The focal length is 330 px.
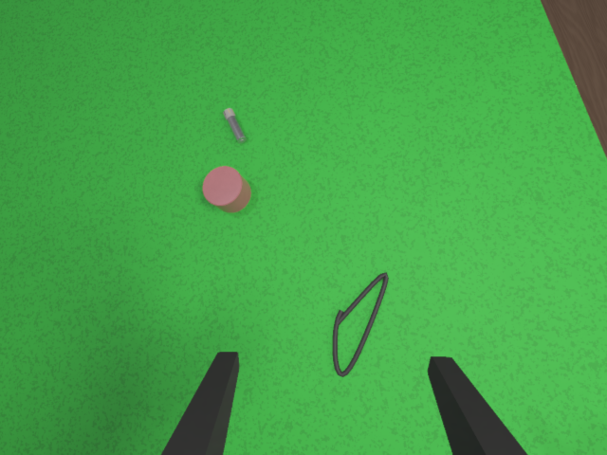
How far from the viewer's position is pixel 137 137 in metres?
0.487

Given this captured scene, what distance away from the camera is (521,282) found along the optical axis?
0.361 metres

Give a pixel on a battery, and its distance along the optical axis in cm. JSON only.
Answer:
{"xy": [234, 125], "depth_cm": 44.7}

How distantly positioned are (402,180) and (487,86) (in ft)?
0.521

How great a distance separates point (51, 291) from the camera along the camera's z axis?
0.456 m

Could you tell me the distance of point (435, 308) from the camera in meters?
0.370

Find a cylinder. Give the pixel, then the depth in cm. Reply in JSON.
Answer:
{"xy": [227, 190], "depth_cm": 40.4}

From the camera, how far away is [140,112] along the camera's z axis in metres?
0.496

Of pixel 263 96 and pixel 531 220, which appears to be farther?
pixel 263 96

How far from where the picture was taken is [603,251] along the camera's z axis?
0.354 m

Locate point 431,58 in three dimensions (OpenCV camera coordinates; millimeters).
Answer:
(166, -221, 435)

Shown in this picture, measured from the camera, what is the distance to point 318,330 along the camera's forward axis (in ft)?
1.266

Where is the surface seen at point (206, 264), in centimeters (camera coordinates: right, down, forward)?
(-12.4, 4.8, 42.6)

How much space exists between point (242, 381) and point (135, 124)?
0.389 m

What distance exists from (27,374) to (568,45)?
1.668 meters

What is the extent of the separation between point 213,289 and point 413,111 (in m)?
0.338

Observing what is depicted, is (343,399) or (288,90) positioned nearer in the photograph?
(343,399)

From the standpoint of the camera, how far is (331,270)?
39.8cm
